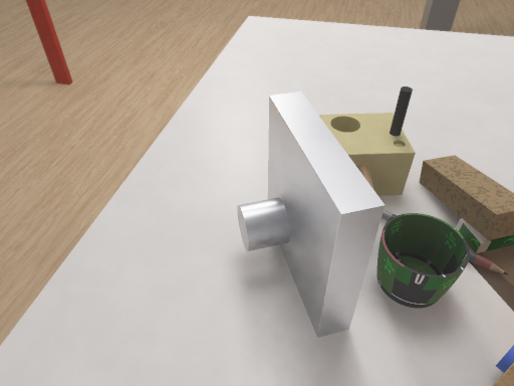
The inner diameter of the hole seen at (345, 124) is 3.5 cm.
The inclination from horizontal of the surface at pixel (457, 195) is 90°.
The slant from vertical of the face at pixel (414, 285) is 5°.
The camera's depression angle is 42°.
